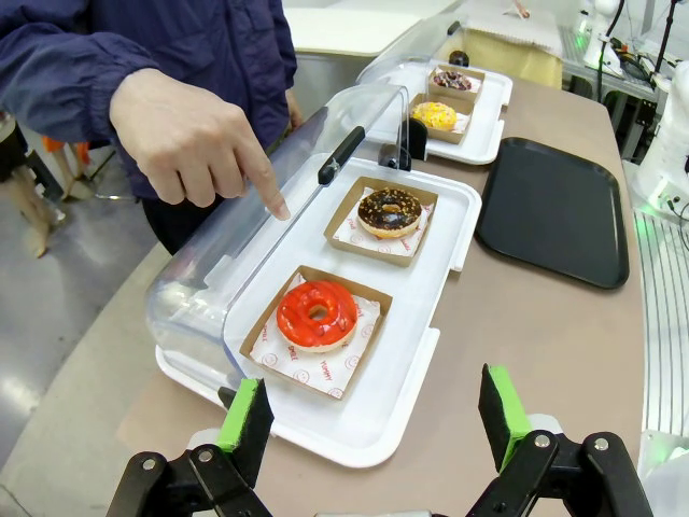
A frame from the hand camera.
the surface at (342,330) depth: 17.1 inches
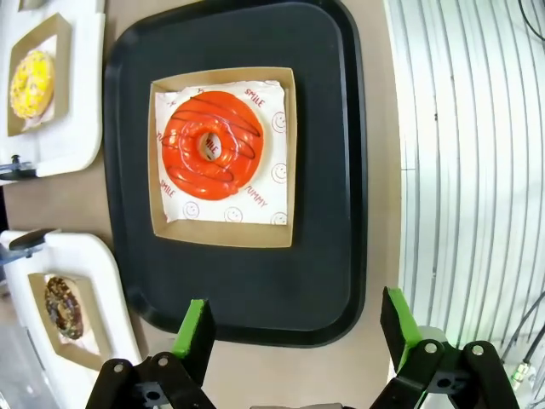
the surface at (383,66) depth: 9.5 inches
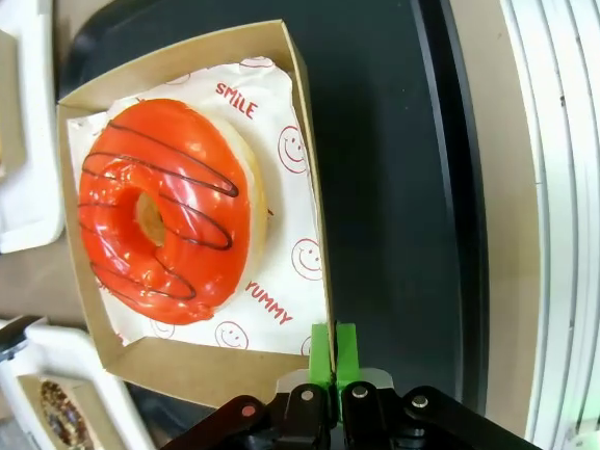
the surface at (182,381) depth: 6.2 inches
